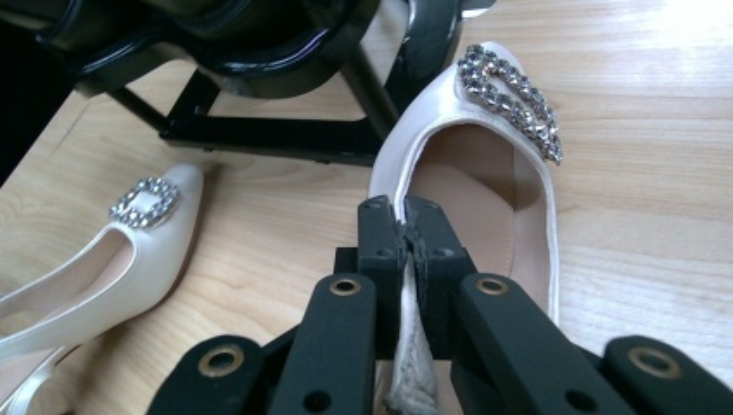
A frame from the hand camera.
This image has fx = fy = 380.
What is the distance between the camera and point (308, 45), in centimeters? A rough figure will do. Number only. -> 16
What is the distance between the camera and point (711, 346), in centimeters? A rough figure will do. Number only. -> 15
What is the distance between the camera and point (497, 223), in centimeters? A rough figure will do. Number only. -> 17
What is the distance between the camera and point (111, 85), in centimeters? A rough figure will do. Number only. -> 25
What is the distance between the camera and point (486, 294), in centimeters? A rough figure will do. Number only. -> 7
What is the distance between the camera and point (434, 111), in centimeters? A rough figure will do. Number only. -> 13
